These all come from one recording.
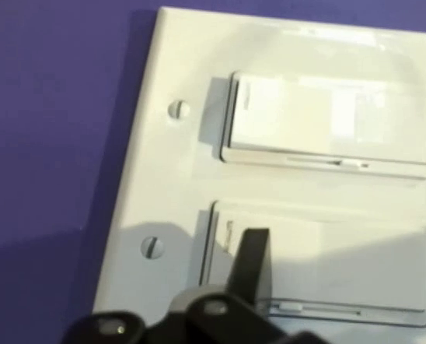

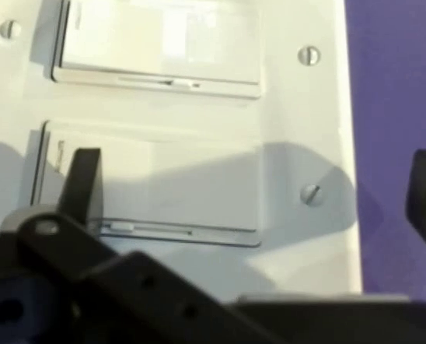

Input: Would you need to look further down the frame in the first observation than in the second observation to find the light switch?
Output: yes
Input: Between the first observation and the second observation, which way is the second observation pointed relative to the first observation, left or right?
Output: right
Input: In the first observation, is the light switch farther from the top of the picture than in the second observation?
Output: yes
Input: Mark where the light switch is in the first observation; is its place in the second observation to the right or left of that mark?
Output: left
